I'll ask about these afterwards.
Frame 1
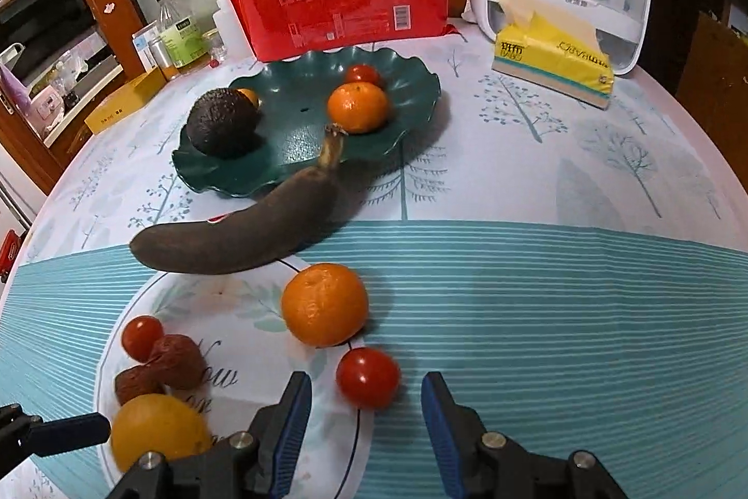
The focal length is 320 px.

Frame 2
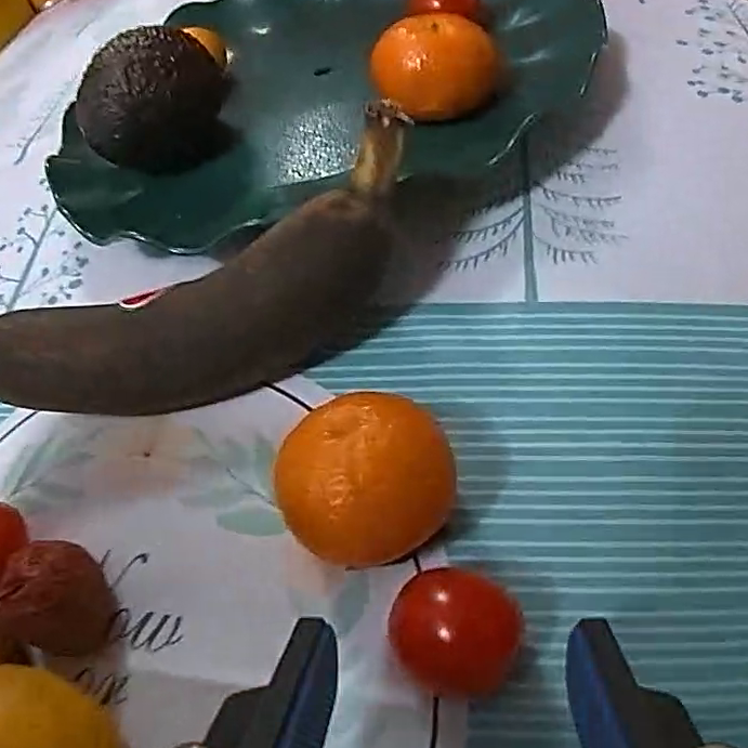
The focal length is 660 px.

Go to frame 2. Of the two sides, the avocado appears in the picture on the left.
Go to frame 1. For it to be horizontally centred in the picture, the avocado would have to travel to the right.
